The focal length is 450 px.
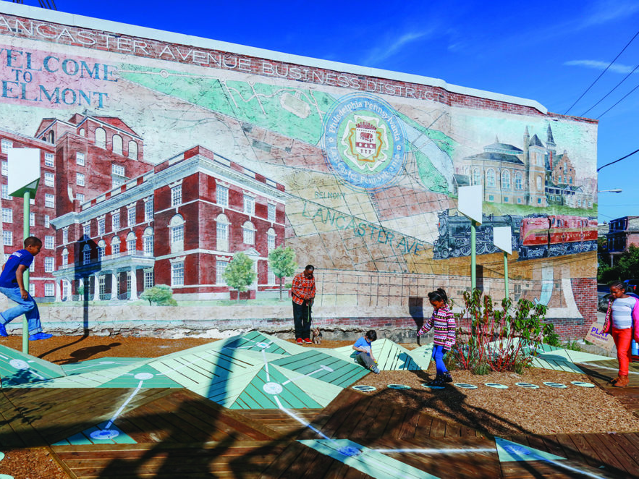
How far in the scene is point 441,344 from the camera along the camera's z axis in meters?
6.29

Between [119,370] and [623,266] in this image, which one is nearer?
[119,370]

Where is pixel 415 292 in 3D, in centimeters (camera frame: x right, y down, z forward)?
(272, 152, 1302)

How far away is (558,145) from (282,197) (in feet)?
34.4

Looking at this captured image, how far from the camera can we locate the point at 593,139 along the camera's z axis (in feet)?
54.1

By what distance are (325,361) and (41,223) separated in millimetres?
6933

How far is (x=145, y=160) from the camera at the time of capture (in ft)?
33.8

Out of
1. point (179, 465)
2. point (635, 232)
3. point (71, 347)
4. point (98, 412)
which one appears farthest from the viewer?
point (635, 232)

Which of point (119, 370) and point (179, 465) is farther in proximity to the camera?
point (119, 370)

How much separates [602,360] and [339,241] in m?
6.34

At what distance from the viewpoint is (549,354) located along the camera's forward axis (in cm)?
867

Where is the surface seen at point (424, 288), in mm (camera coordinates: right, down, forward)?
(3024, 1409, 13176)

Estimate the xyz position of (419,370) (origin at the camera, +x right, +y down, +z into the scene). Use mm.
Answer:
(1632, 2149, 7470)

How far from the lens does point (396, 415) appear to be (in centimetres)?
492

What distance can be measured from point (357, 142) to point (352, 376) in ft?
25.2

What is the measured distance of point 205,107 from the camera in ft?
35.3

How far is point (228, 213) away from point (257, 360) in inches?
215

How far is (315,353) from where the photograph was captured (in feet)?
24.4

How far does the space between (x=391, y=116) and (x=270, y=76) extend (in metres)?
3.73

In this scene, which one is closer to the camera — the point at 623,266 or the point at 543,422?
the point at 543,422

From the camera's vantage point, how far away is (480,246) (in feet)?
47.7

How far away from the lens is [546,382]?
6598mm

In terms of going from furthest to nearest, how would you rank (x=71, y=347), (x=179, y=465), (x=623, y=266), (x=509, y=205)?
(x=623, y=266)
(x=509, y=205)
(x=71, y=347)
(x=179, y=465)
